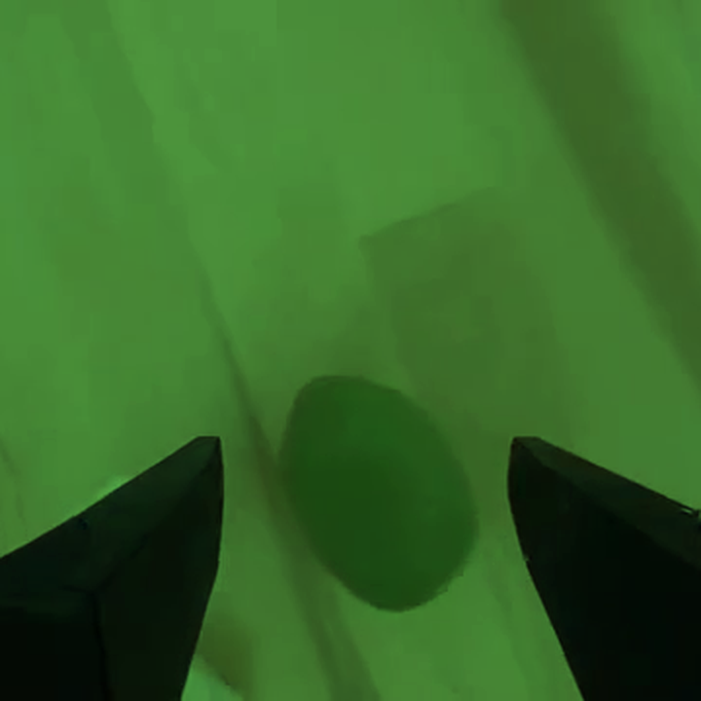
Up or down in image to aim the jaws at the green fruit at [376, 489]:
Down
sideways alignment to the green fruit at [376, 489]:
Right: 0.004 m
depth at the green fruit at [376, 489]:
0.149 m
